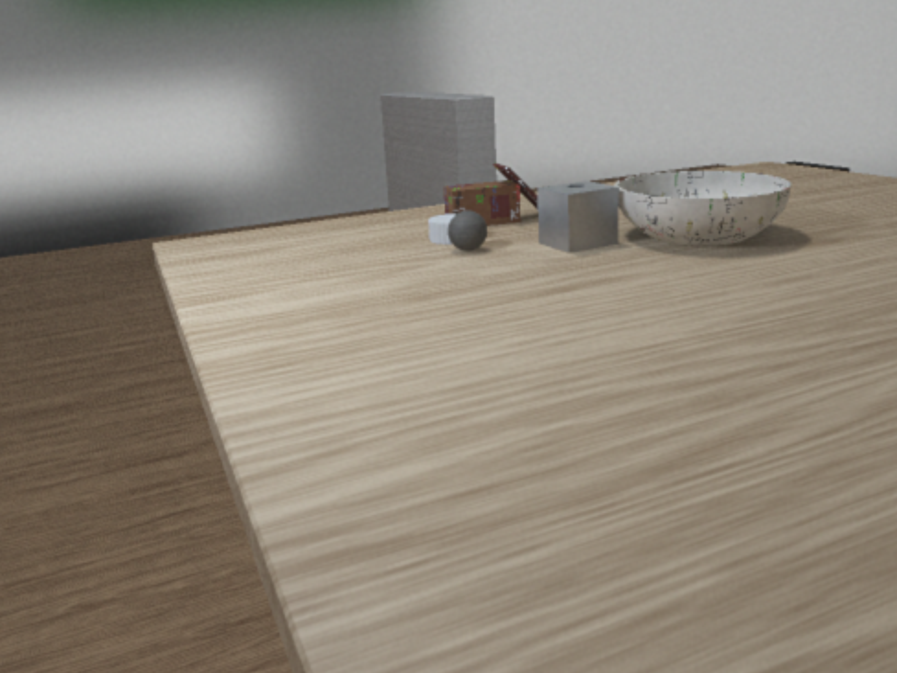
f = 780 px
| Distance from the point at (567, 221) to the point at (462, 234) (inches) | 4.3 in |
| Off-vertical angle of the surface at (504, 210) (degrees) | 0° |
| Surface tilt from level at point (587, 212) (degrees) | 90° |
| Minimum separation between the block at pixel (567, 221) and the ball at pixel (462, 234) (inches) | 2.3 in |
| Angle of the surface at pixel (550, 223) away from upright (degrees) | 0° |
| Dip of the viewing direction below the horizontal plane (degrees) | 20° |
